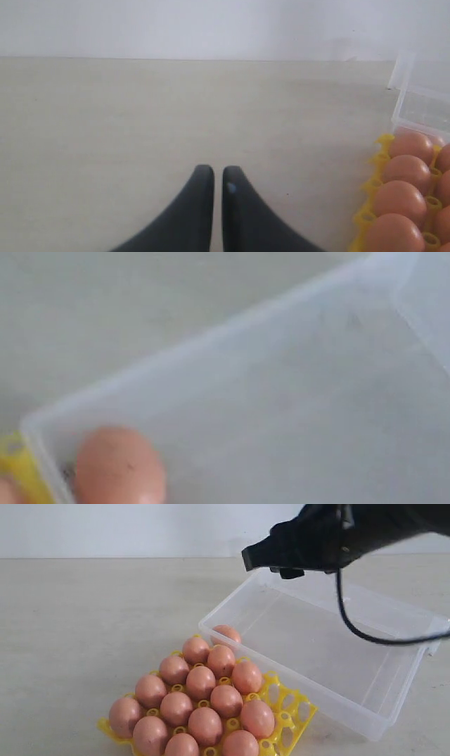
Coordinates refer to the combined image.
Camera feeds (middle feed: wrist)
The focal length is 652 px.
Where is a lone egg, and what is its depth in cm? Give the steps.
Pixel: (121, 478)
Endpoints: (72, 482), (166, 482)
Span in the image = 166 - 72 = 94 px
Real span ≈ 4.4 cm
Depth = focal length * real span / span in the image = 652 * 4.4 / 94 = 30.5 cm
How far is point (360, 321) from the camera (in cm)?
41.1
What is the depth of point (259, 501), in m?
0.355
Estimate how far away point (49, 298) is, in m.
0.405
